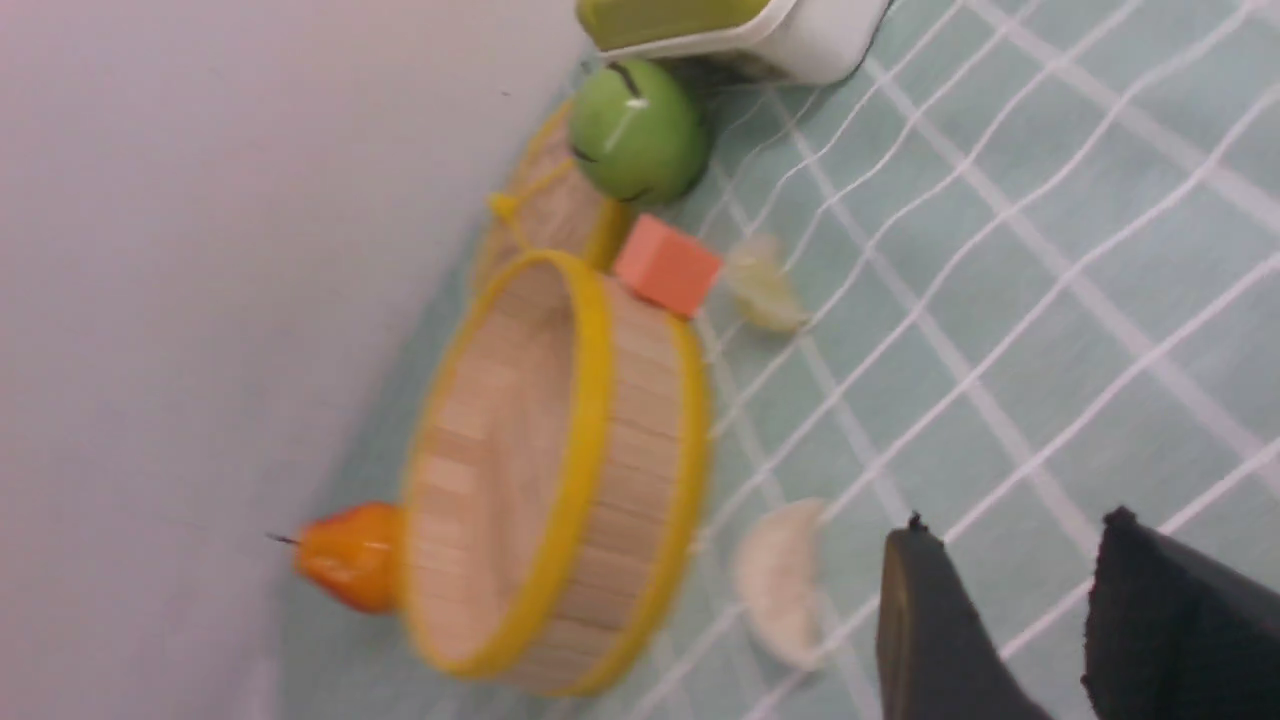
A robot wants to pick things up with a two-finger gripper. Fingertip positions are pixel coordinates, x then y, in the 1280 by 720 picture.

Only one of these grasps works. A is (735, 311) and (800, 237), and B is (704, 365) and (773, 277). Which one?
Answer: A

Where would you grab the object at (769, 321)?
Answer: [[736, 316], [808, 246]]

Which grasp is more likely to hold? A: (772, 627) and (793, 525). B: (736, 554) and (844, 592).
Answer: B

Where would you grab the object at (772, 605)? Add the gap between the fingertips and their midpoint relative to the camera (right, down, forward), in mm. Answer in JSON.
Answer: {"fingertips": [[734, 569], [839, 582]], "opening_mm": 58, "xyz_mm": [46, 73, 332]}

